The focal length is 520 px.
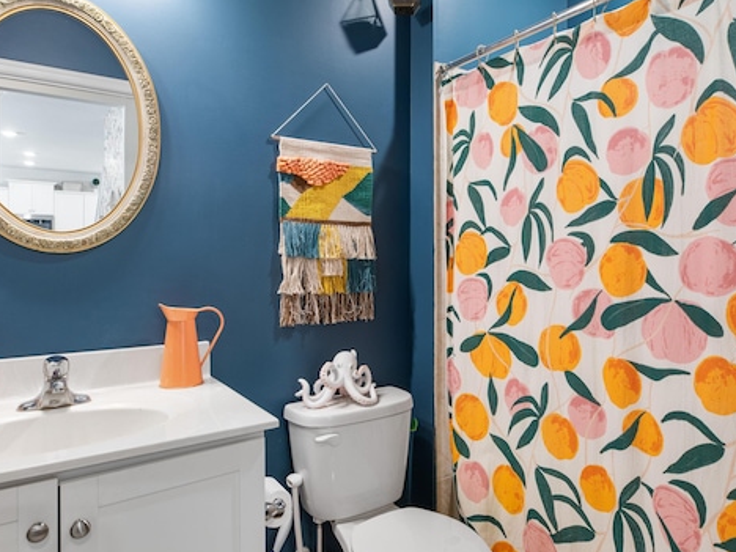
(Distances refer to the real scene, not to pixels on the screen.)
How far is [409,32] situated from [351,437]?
1.46 m

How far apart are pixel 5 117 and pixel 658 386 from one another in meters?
1.68

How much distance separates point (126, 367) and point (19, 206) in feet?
1.57

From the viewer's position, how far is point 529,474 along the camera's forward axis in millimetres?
1432

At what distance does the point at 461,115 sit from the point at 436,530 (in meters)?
1.28

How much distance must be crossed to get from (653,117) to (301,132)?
106 cm

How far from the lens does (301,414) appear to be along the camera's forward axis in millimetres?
1602

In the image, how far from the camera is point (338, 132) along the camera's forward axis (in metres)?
1.83

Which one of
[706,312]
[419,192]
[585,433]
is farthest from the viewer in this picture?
[419,192]

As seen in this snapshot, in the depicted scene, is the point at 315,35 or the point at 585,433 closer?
the point at 585,433

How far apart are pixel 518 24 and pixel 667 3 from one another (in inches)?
39.6

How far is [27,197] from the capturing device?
1.39 m

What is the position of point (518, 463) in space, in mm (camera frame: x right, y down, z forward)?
(437, 543, 1466)

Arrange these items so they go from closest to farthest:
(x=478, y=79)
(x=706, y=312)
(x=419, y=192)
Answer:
(x=706, y=312) → (x=478, y=79) → (x=419, y=192)

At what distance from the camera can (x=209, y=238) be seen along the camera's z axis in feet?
5.26

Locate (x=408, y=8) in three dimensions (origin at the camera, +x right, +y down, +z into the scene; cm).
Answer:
(14, -90, 179)

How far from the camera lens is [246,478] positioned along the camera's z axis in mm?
1139

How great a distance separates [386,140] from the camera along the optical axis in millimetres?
1923

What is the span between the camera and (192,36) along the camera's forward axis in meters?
1.57

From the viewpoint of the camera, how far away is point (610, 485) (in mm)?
1218

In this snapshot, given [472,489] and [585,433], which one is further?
[472,489]

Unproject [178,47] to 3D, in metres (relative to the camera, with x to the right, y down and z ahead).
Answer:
(-0.53, -0.65, 1.56)

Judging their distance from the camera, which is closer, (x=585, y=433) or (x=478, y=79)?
(x=585, y=433)
